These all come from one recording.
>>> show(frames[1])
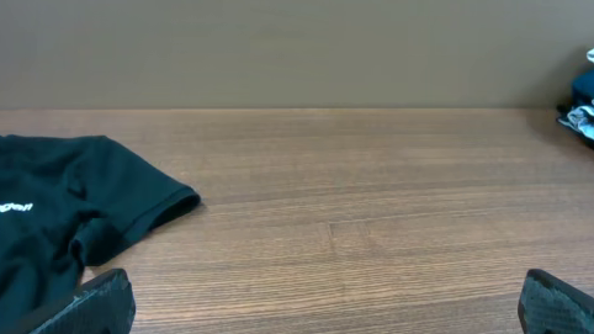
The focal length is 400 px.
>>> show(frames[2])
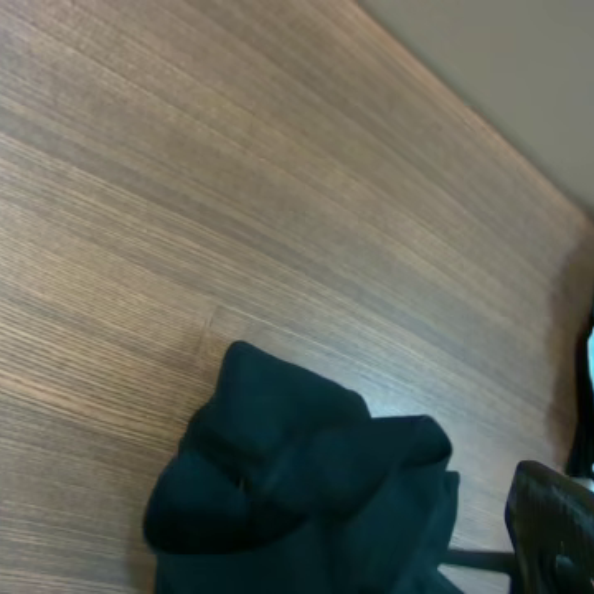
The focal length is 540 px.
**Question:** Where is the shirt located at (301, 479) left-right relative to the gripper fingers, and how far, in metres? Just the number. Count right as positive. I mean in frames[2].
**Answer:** 0.032

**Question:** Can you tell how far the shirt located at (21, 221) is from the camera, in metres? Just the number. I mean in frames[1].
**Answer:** 0.342

